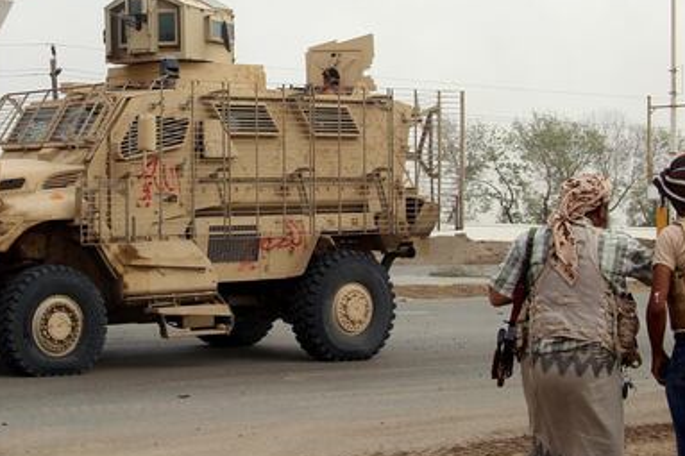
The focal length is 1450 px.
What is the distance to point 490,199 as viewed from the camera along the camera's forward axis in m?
62.8

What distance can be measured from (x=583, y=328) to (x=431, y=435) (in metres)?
4.24

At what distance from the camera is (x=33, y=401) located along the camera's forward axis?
11164mm

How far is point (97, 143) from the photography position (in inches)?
523

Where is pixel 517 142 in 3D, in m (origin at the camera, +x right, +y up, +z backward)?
(7.27, 3.59, -61.17)

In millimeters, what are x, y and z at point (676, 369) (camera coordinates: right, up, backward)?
(1352, -571, -6065)

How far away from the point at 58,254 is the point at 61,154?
953 mm

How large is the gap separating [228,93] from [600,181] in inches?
329

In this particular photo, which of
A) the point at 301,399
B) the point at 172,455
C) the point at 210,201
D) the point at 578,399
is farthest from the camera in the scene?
the point at 210,201

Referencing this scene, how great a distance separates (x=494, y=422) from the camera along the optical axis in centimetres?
1061

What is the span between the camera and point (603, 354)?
19.3ft

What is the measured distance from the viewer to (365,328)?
14.7 metres

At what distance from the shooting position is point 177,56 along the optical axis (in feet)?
48.2

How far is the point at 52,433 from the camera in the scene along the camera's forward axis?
9676 millimetres

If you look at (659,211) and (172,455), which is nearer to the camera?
(172,455)

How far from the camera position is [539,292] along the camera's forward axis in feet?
19.7

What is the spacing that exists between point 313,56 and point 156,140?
8.27 ft

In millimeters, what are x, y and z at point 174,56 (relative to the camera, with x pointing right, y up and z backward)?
(-1717, 1758, -14697)

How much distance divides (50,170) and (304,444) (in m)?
4.75

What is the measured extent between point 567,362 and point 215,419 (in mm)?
5109

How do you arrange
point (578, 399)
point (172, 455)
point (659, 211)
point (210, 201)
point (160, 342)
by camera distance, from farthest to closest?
point (659, 211), point (160, 342), point (210, 201), point (172, 455), point (578, 399)

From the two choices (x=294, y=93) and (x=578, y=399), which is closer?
(x=578, y=399)

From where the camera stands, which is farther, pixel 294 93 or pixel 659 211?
pixel 659 211
